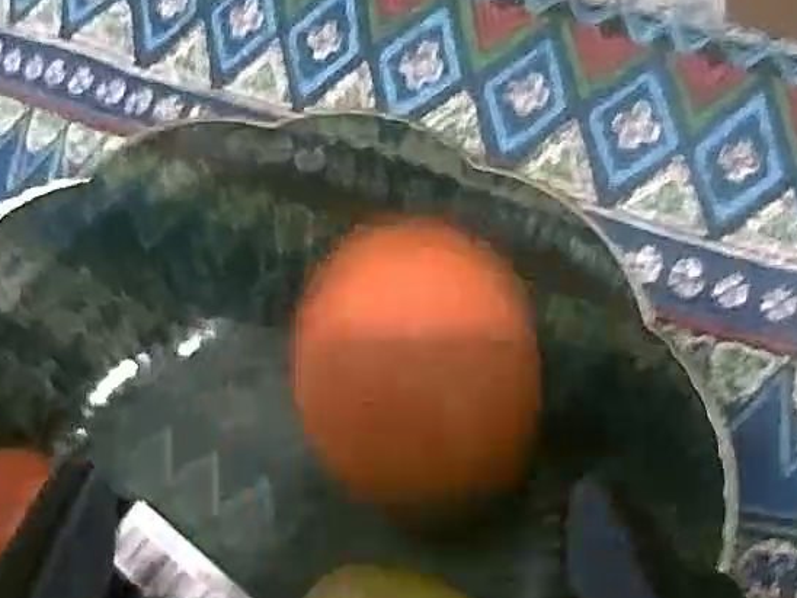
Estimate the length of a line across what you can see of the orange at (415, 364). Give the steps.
True size ≈ 6.9 cm
Opposite edges: (415, 218), (415, 511)
Apparent size = 511 − 218 = 293 px
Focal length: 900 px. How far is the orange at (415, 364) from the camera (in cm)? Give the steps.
Depth = focal length × true size / apparent size = 900 × 6.9 / 293 = 21.2 cm
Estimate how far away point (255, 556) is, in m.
0.243
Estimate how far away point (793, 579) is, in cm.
17.5
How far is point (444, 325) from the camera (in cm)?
19.5
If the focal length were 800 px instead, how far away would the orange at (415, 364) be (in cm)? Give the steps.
Depth = focal length × true size / apparent size = 800 × 6.9 / 293 = 18.8 cm
